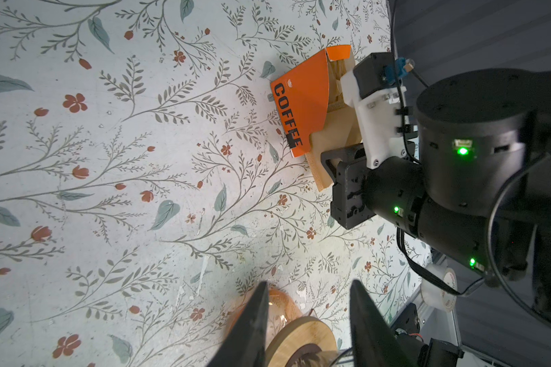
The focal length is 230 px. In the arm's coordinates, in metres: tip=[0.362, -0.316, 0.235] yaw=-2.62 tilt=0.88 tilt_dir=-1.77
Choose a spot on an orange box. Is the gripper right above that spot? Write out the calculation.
Orange box: at (300, 108)
Where the gripper would land: (187, 236)
Error right in the picture ≈ 0.116 m
Error up in the picture ≈ 0.154 m
Picture right, in the arm's axes = (cos(yaw), sin(yaw)) = (cos(-2.62), sin(-2.62)) = (-0.867, -0.498)
Picture up, in the arm's axes = (-sin(yaw), cos(yaw)) = (0.498, -0.867)
Move = error right × picture right + error up × picture up = 0.116 × (-0.867, -0.498) + 0.154 × (0.498, -0.867) = (-0.024, -0.191) m
New position = tip + move = (0.362, -0.316) + (-0.024, -0.191) = (0.338, -0.507) m
Distance to move = √((-0.024)² + (-0.191)²) = 0.193 m
Lined up (within 0.02 m)? 0.193 ≥ 0.02, so no
